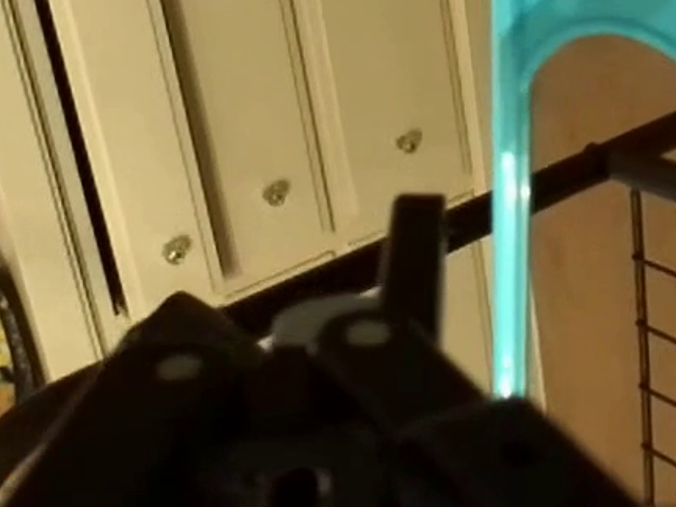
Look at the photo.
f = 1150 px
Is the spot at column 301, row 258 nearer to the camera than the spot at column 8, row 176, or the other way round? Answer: the spot at column 8, row 176
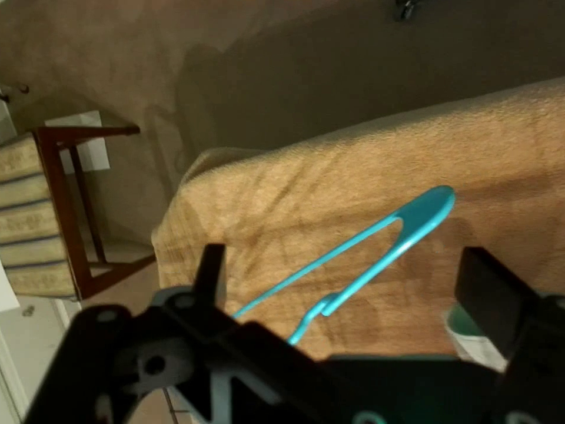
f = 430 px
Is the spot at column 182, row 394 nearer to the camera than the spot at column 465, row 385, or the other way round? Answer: the spot at column 465, row 385
